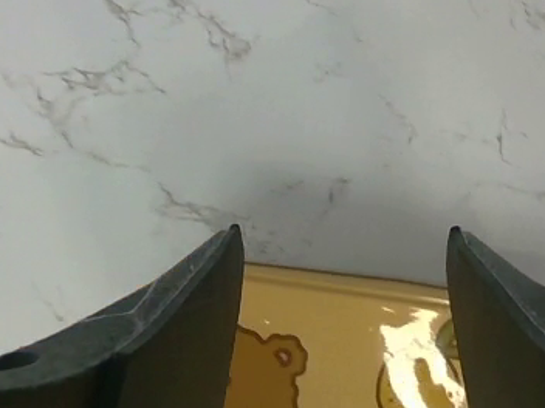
**Question:** Estimate, in the real 3D scene, the distance from pixel (248, 79) to pixel (432, 132).
[1] 0.122 m
[2] 0.035 m
[3] 0.081 m
[4] 0.053 m
**Answer:** [3] 0.081 m

**Question:** Where along the depth axis is pixel (425, 365), counting from the camera?
[1] 0.204 m
[2] 0.340 m
**Answer:** [1] 0.204 m

**Question:** What's the camera's distance to pixel (123, 33)?
[1] 0.259 m
[2] 0.395 m
[3] 0.169 m
[4] 0.111 m
**Answer:** [1] 0.259 m

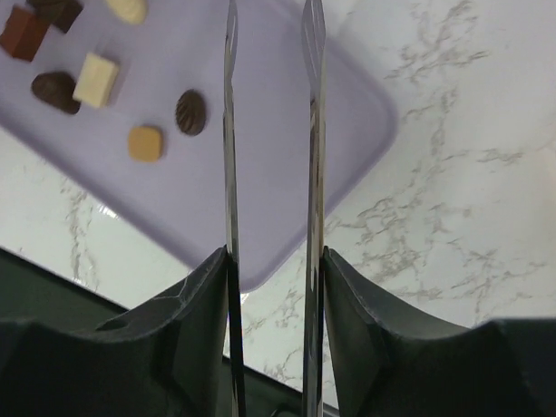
**Question:** Estimate, in the real 3D scene, the distance from pixel (214, 321) to pixel (544, 49).
[1] 0.194 m
[2] 0.333 m
**Answer:** [2] 0.333 m

**Question:** Where along the depth axis is pixel (428, 334), counting from the camera?
[1] 0.128 m
[2] 0.064 m
**Answer:** [2] 0.064 m

**Question:** What's the camera's distance to pixel (544, 49)?
[1] 0.281 m
[2] 0.459 m
[3] 0.172 m
[4] 0.749 m
**Answer:** [1] 0.281 m

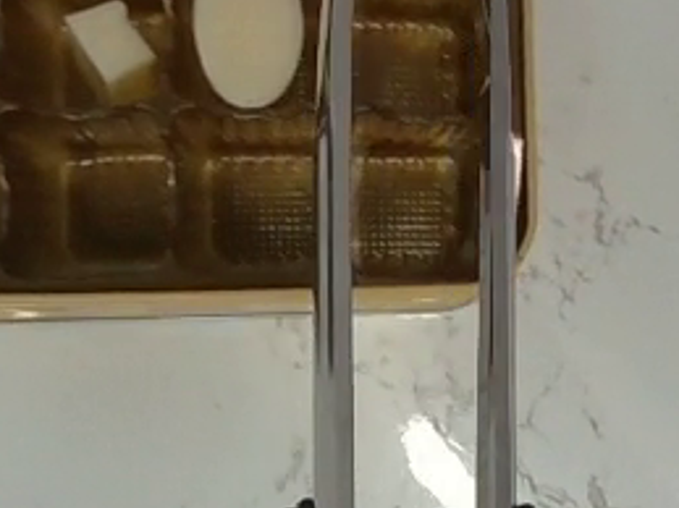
**Question:** Estimate, in the real 3D scene, the distance from pixel (646, 43) to pixel (635, 195).
[1] 0.085 m
[2] 0.027 m
[3] 0.151 m
[4] 0.048 m
**Answer:** [4] 0.048 m

**Question:** Where along the depth axis is pixel (276, 399), counting from the camera?
[1] 0.990 m
[2] 0.171 m
[3] 0.307 m
[4] 0.551 m
**Answer:** [3] 0.307 m

**Question:** What's the camera's distance to pixel (11, 498)?
[1] 0.302 m
[2] 0.630 m
[3] 0.209 m
[4] 0.437 m
**Answer:** [1] 0.302 m

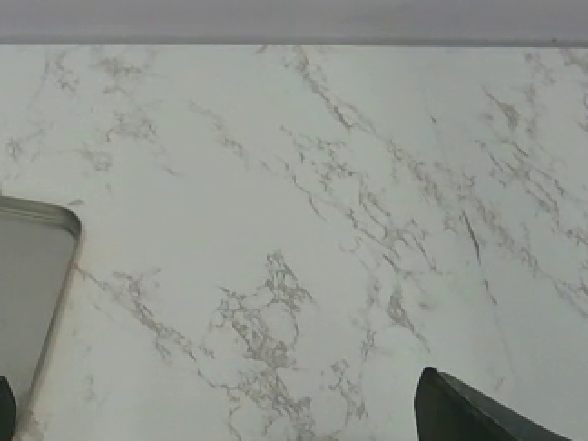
**Question:** Estimate, in the real 3D scene, the distance from pixel (525, 389) to pixel (529, 88).
[1] 0.201 m
[2] 0.298 m
**Answer:** [2] 0.298 m

**Question:** Where along the depth axis is pixel (418, 95), counting from the camera?
[1] 0.205 m
[2] 0.362 m
[3] 0.116 m
[4] 0.640 m
**Answer:** [4] 0.640 m

**Question:** What's the camera's distance to pixel (523, 262)?
[1] 0.549 m
[2] 0.870 m
[3] 0.347 m
[4] 1.378 m
**Answer:** [1] 0.549 m

